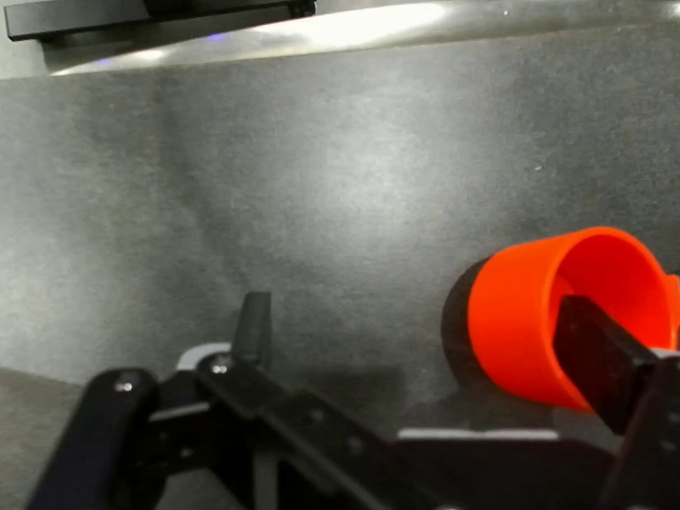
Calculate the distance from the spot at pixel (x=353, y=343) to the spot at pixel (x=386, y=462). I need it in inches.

4.0 inches

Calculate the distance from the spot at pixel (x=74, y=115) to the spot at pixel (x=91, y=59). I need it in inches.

38.2 inches

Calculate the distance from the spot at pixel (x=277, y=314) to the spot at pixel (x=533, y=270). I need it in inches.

3.2 inches

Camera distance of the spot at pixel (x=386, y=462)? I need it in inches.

3.0 inches

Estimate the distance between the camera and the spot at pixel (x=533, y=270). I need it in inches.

6.2 inches

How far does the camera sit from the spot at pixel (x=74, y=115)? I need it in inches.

6.8 inches

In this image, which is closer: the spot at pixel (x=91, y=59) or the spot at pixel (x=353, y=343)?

the spot at pixel (x=353, y=343)

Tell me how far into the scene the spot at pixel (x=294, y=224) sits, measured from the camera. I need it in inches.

7.0 inches

